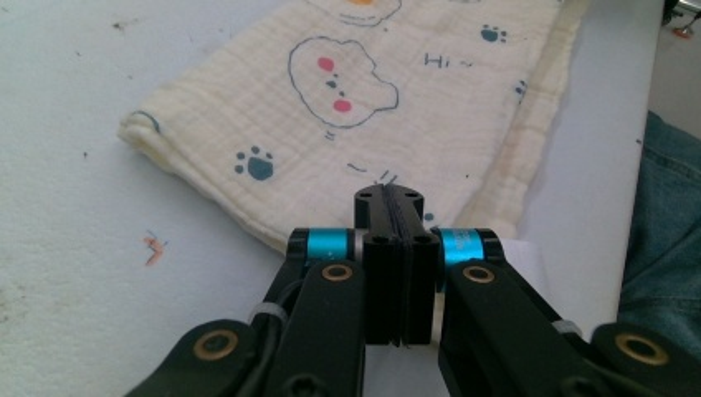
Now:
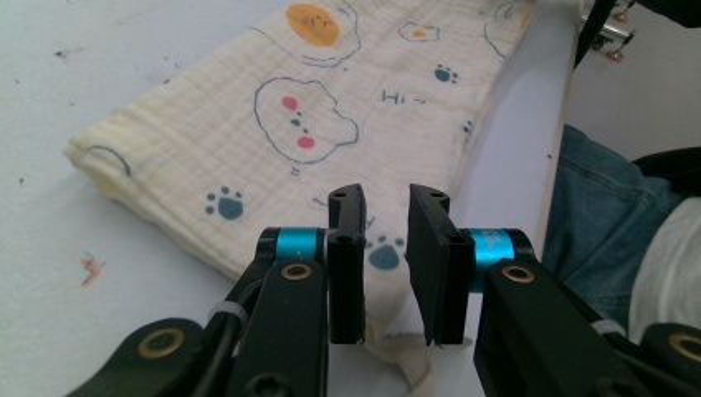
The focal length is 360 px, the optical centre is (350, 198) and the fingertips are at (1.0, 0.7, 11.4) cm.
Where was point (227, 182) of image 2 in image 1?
[258, 142]
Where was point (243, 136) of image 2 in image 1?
[276, 97]
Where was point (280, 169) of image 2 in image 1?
[314, 132]
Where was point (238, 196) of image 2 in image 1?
[269, 156]
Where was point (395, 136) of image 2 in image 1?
[439, 101]
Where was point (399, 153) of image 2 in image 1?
[442, 119]
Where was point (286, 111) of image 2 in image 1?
[322, 72]
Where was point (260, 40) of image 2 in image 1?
[294, 2]
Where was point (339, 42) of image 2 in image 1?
[379, 1]
